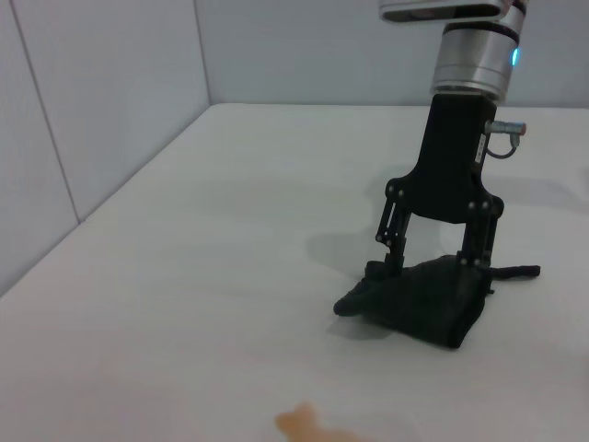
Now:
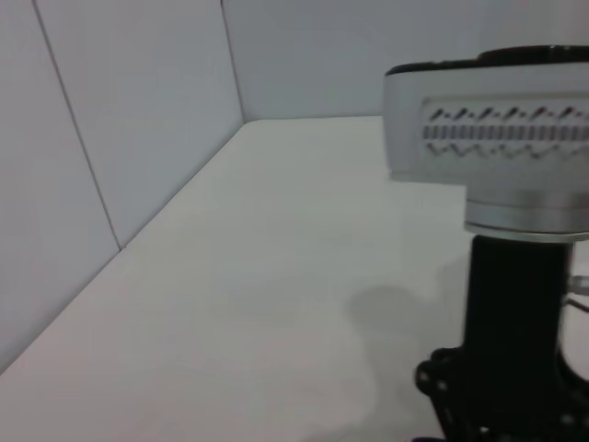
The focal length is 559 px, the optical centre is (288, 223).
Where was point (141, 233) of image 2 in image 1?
[101, 207]
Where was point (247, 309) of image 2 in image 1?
[203, 284]
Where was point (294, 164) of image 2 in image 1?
[257, 148]
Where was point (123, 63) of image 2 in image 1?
[90, 37]
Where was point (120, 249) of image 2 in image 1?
[79, 222]
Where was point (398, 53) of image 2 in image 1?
[363, 46]
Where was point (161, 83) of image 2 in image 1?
[127, 60]
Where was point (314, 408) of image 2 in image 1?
[262, 376]
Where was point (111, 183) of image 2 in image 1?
[73, 156]
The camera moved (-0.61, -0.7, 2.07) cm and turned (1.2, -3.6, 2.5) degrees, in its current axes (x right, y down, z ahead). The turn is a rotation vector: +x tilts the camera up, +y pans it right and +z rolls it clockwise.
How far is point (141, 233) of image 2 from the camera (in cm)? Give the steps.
In image 1: (101, 207)
Lens distortion: small
With the camera's turn undone = (101, 207) rotated by (-1.2, 3.6, -2.5) degrees = (139, 226)
Parallax in y = 226 - 233 = -7 px, too small to triangulate
Depth by eye: about 63.9 cm
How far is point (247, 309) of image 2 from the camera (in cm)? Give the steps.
In image 1: (203, 284)
Lens distortion: small
With the camera's turn undone = (203, 284) rotated by (-1.2, 3.6, -2.5) degrees = (241, 298)
Parallax in y = 298 - 309 = -11 px
Pixels from centre = 298 - 223 = 75 px
Depth = (focal length * move down - pixels from centre * move ahead) / parallax = (559 * (-0.7) - 75 * 2.07) / (-11) = (-391.3 - 155.25) / (-11) = -546.55 / (-11) = 49.7 cm
